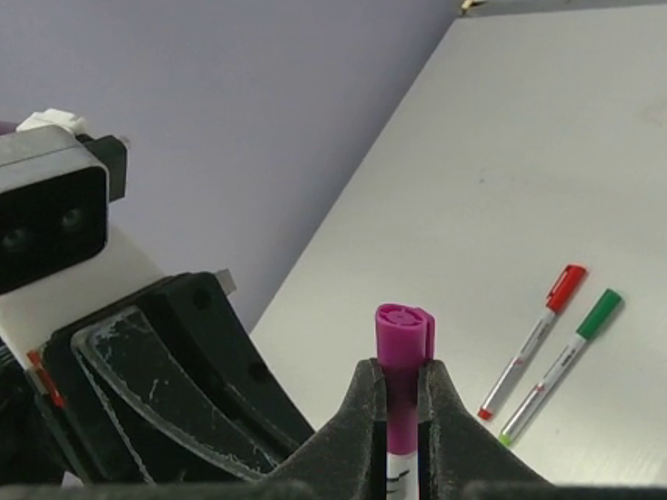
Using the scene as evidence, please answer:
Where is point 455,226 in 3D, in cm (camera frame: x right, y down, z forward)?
(12.2, -2.3, 60.6)

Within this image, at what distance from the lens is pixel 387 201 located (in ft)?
2.360

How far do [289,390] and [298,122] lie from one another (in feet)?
1.114

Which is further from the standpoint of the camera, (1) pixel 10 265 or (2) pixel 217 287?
(2) pixel 217 287

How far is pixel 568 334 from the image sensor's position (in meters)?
0.445

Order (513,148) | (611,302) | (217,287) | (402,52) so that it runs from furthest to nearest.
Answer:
(402,52), (513,148), (611,302), (217,287)

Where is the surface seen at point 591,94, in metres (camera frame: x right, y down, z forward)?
(0.242, -0.147, 0.563)

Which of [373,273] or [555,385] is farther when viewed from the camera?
[373,273]

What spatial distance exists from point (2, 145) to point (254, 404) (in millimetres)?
109

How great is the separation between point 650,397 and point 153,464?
31.7cm

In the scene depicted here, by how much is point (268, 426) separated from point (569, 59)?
0.547 meters

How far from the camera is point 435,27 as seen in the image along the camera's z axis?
2.814 ft

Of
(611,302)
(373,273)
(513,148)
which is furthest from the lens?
(373,273)

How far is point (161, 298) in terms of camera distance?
0.704 feet

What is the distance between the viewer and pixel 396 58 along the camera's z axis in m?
0.843

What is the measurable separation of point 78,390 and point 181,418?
3.4 centimetres

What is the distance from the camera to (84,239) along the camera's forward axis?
215mm

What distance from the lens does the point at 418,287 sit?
0.600m

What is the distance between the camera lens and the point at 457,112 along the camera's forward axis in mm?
707

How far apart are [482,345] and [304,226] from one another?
39.3cm

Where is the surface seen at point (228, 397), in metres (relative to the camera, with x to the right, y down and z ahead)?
(-0.035, 0.050, 0.207)

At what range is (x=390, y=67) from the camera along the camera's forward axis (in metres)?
0.841

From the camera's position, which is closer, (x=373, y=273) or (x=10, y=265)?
(x=10, y=265)
